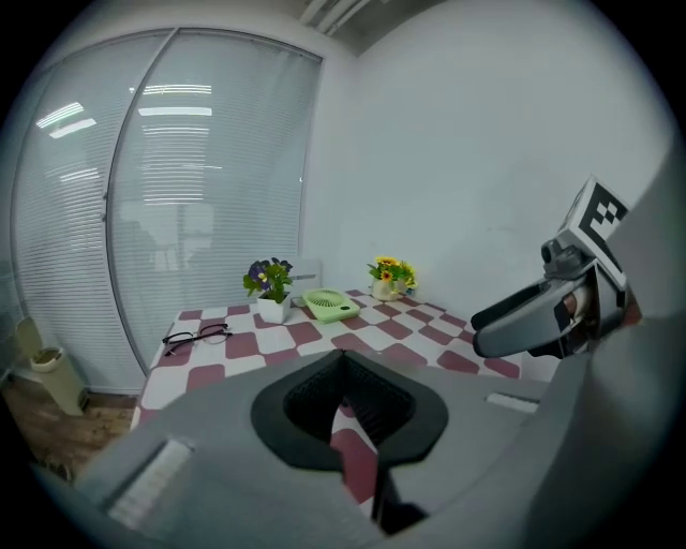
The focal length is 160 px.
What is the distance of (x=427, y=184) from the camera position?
0.540 m

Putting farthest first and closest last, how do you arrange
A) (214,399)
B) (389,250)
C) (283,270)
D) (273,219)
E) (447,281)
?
(273,219) > (389,250) > (447,281) > (283,270) > (214,399)

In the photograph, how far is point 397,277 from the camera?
54.7cm

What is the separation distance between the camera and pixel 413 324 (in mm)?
414

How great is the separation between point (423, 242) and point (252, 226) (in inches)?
32.10

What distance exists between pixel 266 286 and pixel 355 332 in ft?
0.742

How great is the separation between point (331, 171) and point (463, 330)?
105.4 centimetres

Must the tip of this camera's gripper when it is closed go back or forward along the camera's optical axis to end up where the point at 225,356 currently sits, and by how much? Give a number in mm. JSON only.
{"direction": "forward", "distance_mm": 125}

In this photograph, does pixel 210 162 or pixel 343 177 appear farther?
pixel 343 177

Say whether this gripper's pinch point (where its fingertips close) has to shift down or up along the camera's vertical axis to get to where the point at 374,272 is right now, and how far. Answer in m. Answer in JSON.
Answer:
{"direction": "up", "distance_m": 0.055}

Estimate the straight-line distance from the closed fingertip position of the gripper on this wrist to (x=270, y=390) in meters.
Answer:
0.069

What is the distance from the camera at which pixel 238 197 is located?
68.7 centimetres

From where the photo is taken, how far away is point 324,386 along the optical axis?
0.242 ft

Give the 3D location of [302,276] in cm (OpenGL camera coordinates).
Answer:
(-23.4, -1.7, -93.8)

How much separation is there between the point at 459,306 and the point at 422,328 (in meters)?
0.212

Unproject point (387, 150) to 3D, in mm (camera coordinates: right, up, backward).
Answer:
(221, 602, -666)

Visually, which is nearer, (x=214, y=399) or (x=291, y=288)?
(x=214, y=399)

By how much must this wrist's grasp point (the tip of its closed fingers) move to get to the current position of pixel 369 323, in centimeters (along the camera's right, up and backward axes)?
(6.3, -7.9, -30.3)

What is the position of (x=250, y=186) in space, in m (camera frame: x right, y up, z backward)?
(-0.472, 0.448, -0.705)

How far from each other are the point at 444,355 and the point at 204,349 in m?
0.483

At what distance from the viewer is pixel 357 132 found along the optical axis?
815 millimetres

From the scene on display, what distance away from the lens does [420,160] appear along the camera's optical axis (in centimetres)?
54.3

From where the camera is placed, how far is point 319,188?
908mm

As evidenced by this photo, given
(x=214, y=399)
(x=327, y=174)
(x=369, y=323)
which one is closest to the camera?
(x=214, y=399)

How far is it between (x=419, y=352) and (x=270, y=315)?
1.126 ft

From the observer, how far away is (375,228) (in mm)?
779

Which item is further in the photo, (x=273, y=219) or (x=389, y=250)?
(x=273, y=219)
